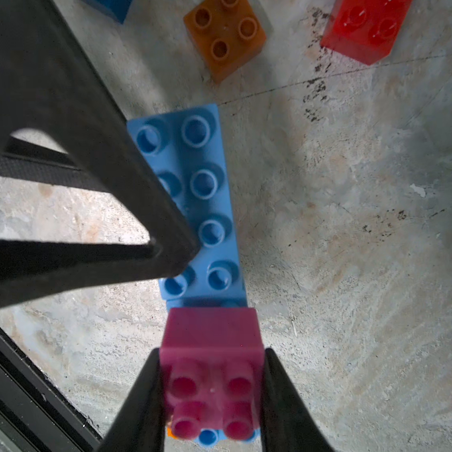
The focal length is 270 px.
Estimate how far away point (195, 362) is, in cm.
7.8
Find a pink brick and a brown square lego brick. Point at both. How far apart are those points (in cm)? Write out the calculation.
Pink brick: at (211, 351), depth ≈ 7.8 cm
Brown square lego brick: at (224, 26), depth ≈ 13.7 cm
Difference across the image ≈ 12.6 cm
Depth difference = 13.7 - 7.8 = 5.9 cm
Total distance = √(difference across the image² + depth difference²) = √(12.6² + 5.9²) = 13.9 cm
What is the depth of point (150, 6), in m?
0.152
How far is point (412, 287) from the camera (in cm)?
18.3
